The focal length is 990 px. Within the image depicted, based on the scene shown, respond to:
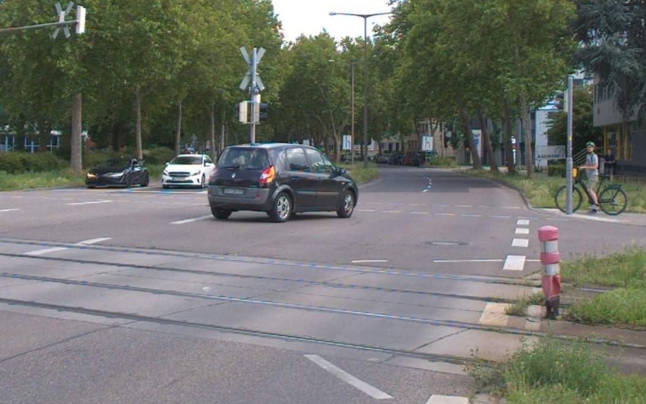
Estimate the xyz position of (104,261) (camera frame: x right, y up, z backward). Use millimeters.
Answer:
(-2947, -774, -13310)

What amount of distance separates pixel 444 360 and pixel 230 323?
224cm

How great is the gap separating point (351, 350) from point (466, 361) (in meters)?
0.96

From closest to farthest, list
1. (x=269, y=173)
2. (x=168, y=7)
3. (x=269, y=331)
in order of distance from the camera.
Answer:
(x=269, y=331) → (x=269, y=173) → (x=168, y=7)

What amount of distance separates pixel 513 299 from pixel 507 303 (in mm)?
137

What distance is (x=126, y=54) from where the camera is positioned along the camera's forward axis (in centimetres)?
4929

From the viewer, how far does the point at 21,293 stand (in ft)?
34.3

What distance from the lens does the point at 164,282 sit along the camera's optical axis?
1141 cm

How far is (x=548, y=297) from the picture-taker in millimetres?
10430

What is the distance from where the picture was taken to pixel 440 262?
13.9m

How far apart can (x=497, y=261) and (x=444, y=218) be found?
900cm

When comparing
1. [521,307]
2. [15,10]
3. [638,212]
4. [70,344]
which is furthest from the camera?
[15,10]

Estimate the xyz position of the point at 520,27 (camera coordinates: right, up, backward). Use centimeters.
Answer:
(967, 813, -4860)

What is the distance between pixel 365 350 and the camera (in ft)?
25.8

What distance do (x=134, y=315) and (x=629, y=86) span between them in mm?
44945

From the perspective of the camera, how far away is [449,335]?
840 centimetres

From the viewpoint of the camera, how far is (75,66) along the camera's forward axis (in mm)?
45585

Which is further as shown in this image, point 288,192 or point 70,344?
point 288,192

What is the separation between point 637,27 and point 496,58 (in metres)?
6.91

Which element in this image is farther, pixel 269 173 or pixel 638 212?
pixel 638 212

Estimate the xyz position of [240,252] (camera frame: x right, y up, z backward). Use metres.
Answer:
(-1.25, -0.72, -14.97)

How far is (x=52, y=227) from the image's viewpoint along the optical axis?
1875 cm

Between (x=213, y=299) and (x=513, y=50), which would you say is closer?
(x=213, y=299)
